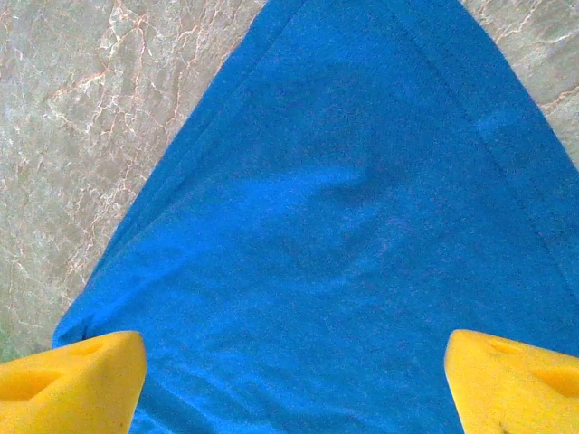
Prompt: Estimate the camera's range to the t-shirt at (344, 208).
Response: 14.9 centimetres

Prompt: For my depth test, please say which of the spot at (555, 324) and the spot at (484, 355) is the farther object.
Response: The spot at (555, 324)

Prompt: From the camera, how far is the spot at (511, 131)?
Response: 11.9 centimetres

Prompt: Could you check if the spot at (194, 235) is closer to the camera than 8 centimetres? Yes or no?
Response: No

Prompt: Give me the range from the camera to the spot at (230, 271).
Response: 18.0 centimetres

